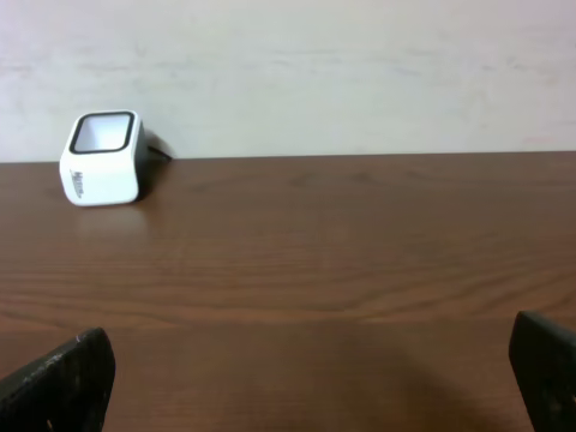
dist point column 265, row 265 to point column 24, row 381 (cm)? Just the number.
31.4
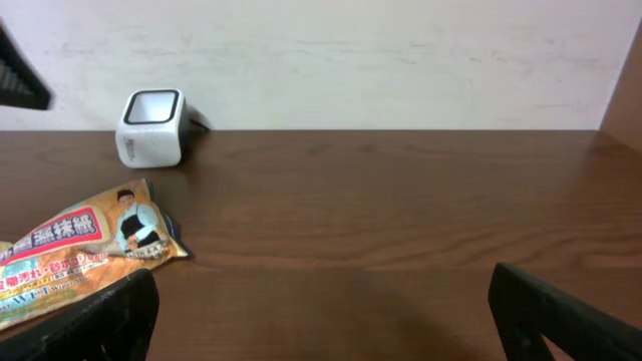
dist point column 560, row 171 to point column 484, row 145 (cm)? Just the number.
11.3
